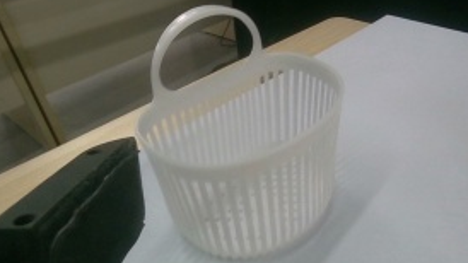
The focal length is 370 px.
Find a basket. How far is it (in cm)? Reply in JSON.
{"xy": [236, 132], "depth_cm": 29.6}
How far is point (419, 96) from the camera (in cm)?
40.0
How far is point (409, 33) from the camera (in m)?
0.542
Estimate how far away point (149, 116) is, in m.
0.226
